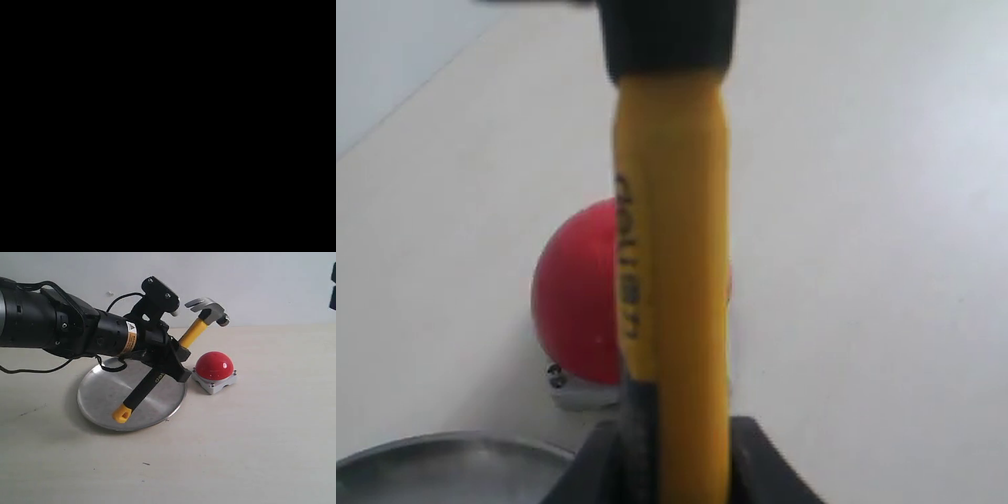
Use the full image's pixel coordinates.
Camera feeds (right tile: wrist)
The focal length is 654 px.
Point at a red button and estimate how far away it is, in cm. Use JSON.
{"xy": [576, 307], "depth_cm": 26.0}
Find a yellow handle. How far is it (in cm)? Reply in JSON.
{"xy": [668, 267], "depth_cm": 7.3}
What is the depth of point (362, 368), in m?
0.34
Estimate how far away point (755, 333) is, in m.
0.31
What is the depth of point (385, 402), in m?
0.32
